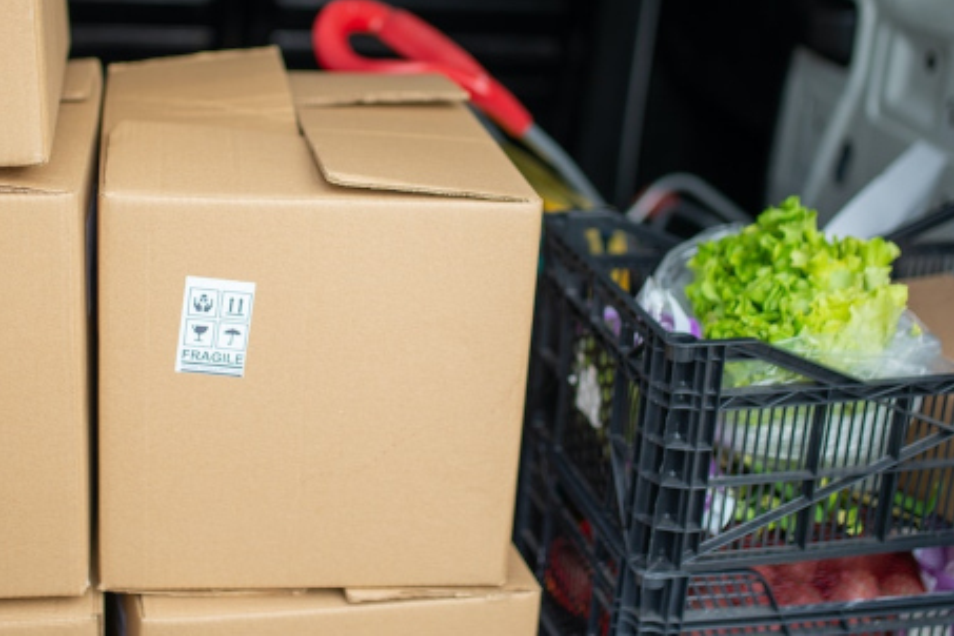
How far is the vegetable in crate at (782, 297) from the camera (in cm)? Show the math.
Endpoints: (690, 255), (905, 308)
Real span: about 23.4 cm
Apparent span = sqrt((905 - 690)^2 + (308 - 255)^2) = 221 px
Focal length: about 1360 px
Depth = focal length * real span / apparent span = 1360 * 23.4 / 221 = 144.0 cm
